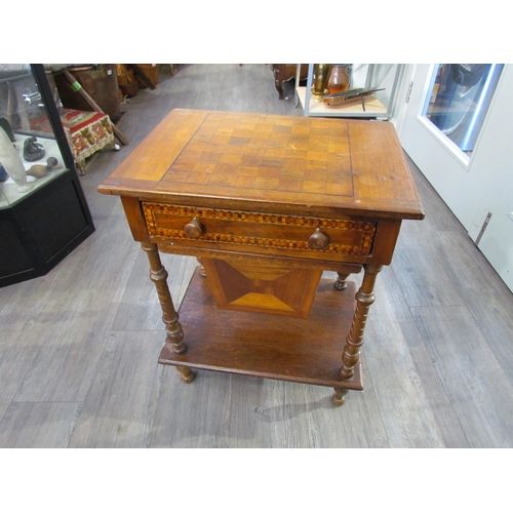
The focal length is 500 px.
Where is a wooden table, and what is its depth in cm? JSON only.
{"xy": [268, 238], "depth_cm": 100.7}
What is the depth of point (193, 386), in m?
1.387
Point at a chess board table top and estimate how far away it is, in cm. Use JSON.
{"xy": [271, 164], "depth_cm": 102.9}
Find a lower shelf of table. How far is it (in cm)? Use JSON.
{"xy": [268, 338], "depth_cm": 136.3}
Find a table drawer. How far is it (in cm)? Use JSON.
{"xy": [259, 229], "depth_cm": 99.7}
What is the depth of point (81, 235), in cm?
192.2
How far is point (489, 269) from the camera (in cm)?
175.2
